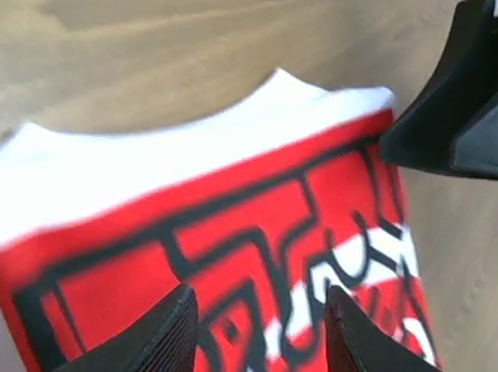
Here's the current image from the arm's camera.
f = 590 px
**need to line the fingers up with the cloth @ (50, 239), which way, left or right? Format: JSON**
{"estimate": "left"}

